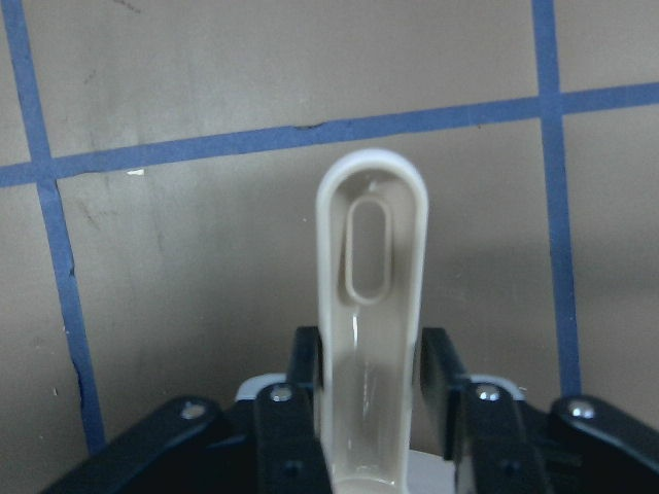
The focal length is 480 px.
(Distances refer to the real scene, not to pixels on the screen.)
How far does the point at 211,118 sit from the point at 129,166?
4.6cm

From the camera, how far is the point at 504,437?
0.09m

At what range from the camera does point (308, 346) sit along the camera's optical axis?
13.4 centimetres

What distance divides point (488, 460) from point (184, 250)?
0.18m

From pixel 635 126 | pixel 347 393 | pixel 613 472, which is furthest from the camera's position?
pixel 635 126

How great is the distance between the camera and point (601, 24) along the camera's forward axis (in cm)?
21.6

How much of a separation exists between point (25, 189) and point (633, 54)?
0.29 meters

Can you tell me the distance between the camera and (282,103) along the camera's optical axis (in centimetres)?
22.3

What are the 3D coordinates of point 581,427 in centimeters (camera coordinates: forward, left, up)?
(9.7, -5.1, -3.7)

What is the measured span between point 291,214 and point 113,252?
89 millimetres

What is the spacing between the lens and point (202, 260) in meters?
0.23

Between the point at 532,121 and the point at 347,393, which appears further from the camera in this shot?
the point at 532,121

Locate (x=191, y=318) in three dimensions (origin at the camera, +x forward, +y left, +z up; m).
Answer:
(0.233, 0.070, -0.036)

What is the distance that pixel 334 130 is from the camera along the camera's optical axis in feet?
0.73

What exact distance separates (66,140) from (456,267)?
7.73 inches

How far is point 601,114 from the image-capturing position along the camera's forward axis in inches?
8.64

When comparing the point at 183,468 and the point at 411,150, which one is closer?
the point at 183,468

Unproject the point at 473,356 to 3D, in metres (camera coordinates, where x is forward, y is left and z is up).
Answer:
(0.228, -0.067, -0.053)

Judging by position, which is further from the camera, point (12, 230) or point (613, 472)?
point (12, 230)

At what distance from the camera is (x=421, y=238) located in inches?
5.56

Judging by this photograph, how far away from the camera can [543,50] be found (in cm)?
21.7

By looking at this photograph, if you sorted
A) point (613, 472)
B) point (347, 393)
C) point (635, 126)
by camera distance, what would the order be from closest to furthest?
point (613, 472) → point (347, 393) → point (635, 126)

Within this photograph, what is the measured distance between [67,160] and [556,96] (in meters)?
0.23
